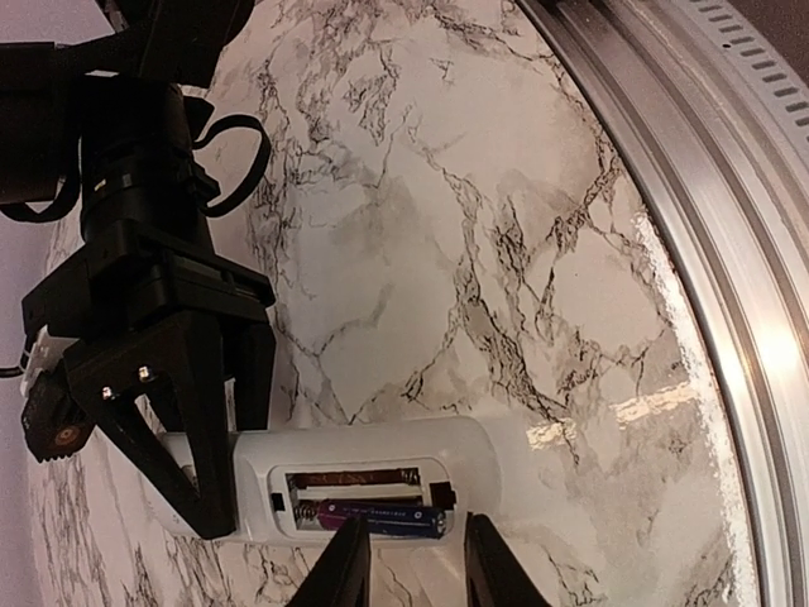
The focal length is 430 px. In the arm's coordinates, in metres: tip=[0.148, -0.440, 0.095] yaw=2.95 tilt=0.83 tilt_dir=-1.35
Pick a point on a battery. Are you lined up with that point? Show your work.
Battery: at (388, 519)
Where the gripper would land if lowered vertically: (461, 514)
Error right in the picture ≈ -0.022 m
Error up in the picture ≈ -0.001 m
Picture right, in the arm's axes = (cos(yaw), sin(yaw)) = (cos(2.95), sin(2.95)) = (-0.982, 0.190)
Picture up, in the arm's axes = (-sin(yaw), cos(yaw)) = (-0.190, -0.982)
Move = error right × picture right + error up × picture up = -0.022 × (-0.982, 0.190) + (-0.001) × (-0.190, -0.982) = (0.022, -0.003) m
New position = tip + move = (0.148, -0.440) + (0.022, -0.003) = (0.170, -0.443) m
Distance to move = √(0.022² + (-0.003)²) = 0.022 m
Lined up (within 0.02 m)? 0.022 ≥ 0.02, so no
